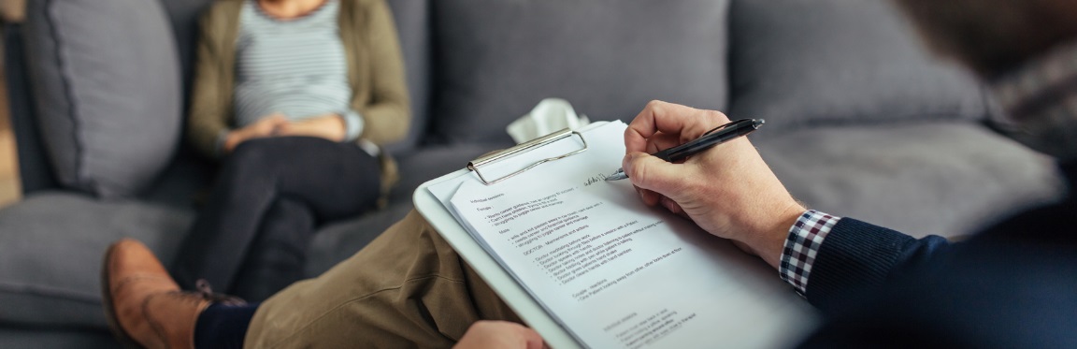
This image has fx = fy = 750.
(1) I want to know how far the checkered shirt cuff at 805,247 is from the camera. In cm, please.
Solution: 58.0
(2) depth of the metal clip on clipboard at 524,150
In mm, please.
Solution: 699
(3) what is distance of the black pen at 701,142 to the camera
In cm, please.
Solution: 63.1
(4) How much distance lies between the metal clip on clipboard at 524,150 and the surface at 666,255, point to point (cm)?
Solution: 17.4
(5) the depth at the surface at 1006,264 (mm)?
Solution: 407
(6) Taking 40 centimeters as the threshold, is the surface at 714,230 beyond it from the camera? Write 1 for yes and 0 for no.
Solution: 1
